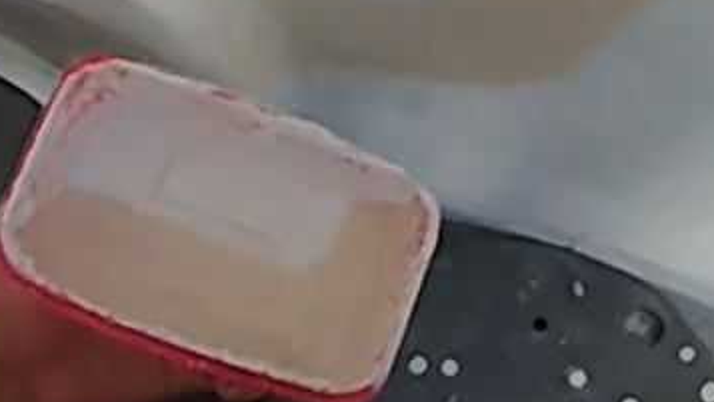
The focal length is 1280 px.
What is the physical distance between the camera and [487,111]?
39.53 inches

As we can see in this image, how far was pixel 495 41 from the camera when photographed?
0.85 meters

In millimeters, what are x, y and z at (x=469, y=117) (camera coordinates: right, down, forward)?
(90, -67, 1023)

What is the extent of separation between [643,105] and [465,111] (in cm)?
14.5

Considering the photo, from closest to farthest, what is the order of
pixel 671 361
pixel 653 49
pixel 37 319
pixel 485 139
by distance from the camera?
pixel 37 319
pixel 653 49
pixel 485 139
pixel 671 361

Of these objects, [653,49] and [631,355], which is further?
[631,355]

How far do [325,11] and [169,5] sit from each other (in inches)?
6.65

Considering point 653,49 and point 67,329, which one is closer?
point 67,329

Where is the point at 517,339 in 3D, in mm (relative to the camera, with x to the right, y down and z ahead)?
(158, 136, 1266)

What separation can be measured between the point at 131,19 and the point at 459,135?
294mm

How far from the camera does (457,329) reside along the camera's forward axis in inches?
49.86

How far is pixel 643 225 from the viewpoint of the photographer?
114.4cm

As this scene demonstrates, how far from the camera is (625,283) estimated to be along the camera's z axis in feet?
4.26

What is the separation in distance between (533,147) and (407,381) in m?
0.32

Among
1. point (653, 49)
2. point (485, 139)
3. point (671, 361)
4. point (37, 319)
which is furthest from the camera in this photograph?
point (671, 361)

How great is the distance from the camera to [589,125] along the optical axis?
3.236ft

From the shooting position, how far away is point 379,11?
0.87 meters

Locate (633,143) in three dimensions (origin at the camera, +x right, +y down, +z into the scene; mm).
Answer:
(216, -45, 995)

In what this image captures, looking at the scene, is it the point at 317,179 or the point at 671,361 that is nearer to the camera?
the point at 317,179

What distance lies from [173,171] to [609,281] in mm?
815

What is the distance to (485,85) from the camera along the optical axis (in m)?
0.95

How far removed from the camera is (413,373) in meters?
1.25

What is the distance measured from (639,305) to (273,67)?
1.565 feet
